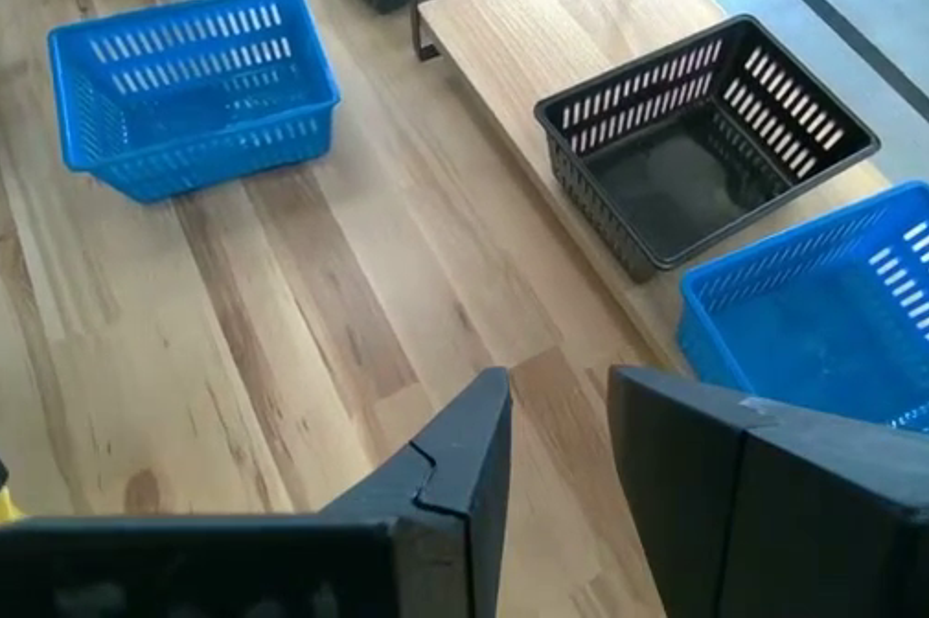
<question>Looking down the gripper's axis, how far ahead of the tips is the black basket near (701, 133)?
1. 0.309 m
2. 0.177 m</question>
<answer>1</answer>
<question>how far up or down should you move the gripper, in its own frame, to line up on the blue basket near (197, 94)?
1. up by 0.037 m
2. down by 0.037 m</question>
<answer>1</answer>
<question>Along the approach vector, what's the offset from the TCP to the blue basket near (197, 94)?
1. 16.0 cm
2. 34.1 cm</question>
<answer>2</answer>
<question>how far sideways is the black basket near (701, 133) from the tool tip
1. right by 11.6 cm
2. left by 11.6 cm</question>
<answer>1</answer>
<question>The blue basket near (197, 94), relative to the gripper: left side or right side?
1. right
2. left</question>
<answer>2</answer>
